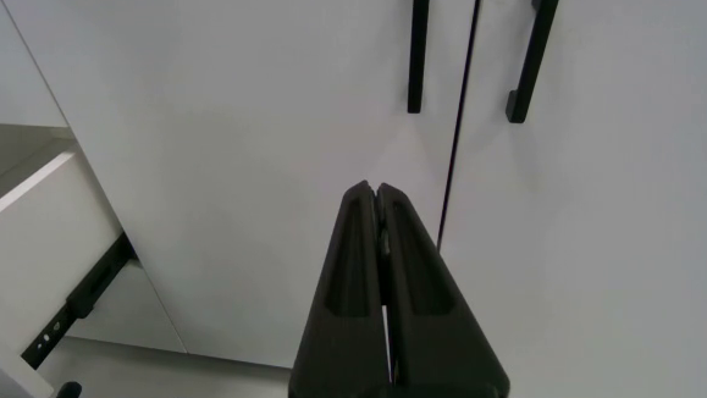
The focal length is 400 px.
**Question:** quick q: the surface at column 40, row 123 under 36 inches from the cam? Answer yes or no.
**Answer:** Yes.

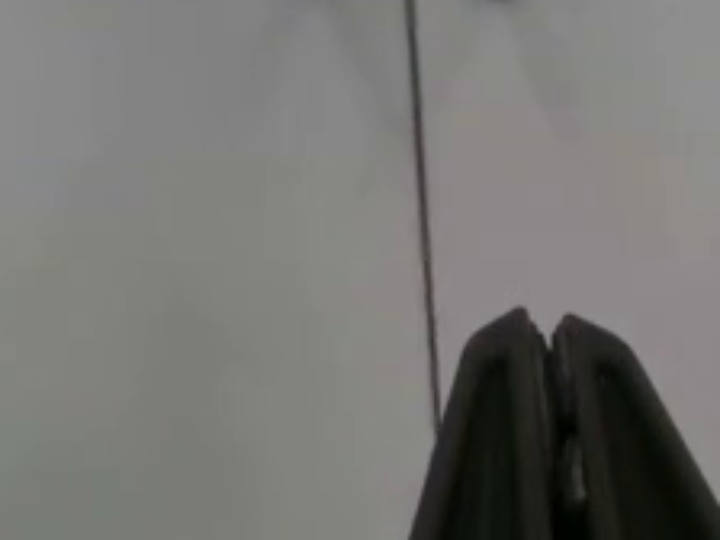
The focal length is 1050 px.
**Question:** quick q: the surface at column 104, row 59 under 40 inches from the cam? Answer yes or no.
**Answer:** Yes.

